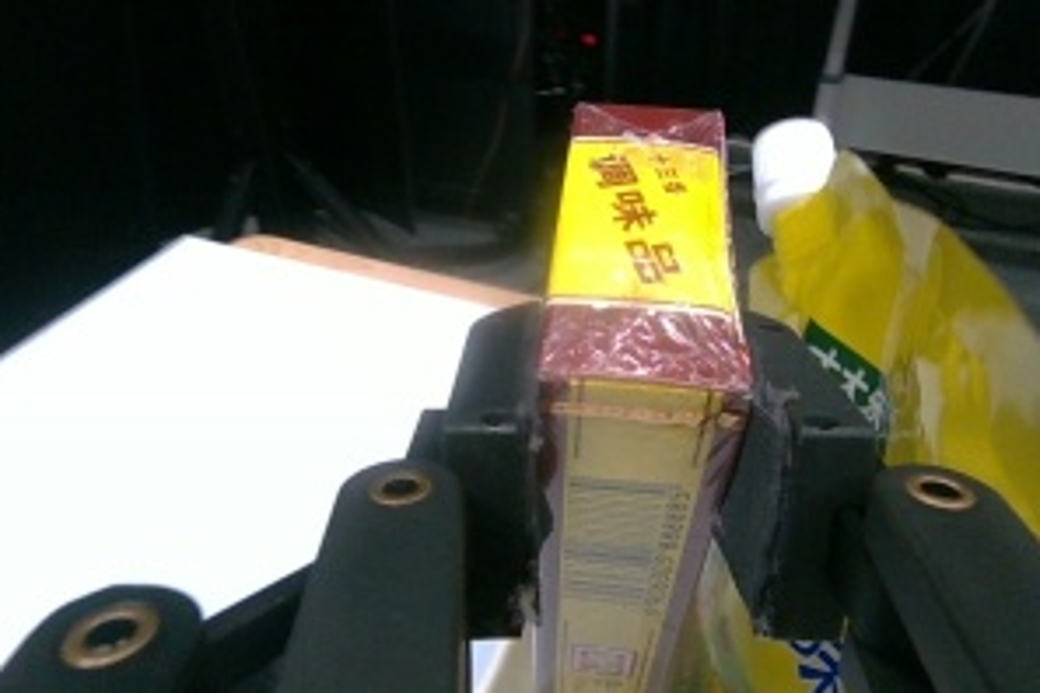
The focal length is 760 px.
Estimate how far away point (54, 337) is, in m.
0.44
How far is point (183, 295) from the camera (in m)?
0.48
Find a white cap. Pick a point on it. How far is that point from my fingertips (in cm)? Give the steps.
Where the fingertips would meet: pixel (608, 379), depth ≈ 11.2 cm
White cap: pixel (793, 152), depth ≈ 17.7 cm
Forward = object depth - fingertip depth = 17.7 - 11.2 = 6.5 cm
Right of the fingertips ≈ 4.8 cm
Down from the fingertips ≈ -4.9 cm
Straight-line distance = √(forward² + right² + down²) = √(6.5² + 4.8² + (-4.9)²) = 9.4 cm
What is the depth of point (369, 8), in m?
1.36
